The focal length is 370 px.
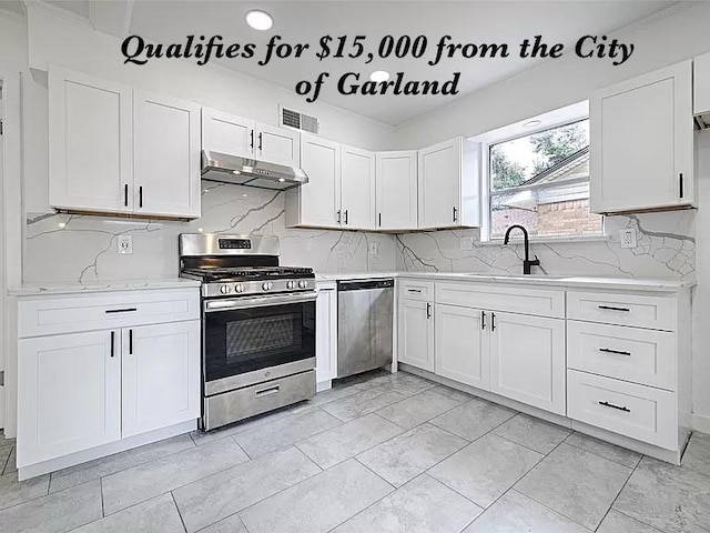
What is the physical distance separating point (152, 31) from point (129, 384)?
2270 mm

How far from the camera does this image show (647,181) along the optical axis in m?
2.17

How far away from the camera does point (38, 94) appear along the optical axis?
2250mm

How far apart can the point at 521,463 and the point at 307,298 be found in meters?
1.67

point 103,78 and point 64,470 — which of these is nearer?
point 64,470

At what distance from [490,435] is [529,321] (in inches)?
30.4

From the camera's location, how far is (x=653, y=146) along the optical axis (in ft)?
7.06

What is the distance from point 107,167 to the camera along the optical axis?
2211 mm

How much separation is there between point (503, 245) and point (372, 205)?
4.20 ft

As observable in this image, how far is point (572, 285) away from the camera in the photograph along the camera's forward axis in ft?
7.23

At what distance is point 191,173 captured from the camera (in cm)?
251

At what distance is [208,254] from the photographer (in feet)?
9.27

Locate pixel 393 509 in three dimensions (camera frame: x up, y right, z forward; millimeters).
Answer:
(-1038, 164, 1570)

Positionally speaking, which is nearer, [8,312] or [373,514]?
[373,514]

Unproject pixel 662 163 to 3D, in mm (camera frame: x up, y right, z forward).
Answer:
(593, 1780, 2119)

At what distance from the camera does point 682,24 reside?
2236 millimetres

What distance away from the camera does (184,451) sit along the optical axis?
205cm

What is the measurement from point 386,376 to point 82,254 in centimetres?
249

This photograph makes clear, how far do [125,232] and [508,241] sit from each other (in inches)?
117

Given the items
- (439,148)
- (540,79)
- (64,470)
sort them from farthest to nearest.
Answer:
(439,148) > (540,79) > (64,470)

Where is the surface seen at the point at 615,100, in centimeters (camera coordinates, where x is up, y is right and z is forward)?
(104, 163, 229)

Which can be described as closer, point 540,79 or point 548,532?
point 548,532

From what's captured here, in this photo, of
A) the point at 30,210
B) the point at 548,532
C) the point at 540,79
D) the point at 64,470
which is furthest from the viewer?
the point at 540,79
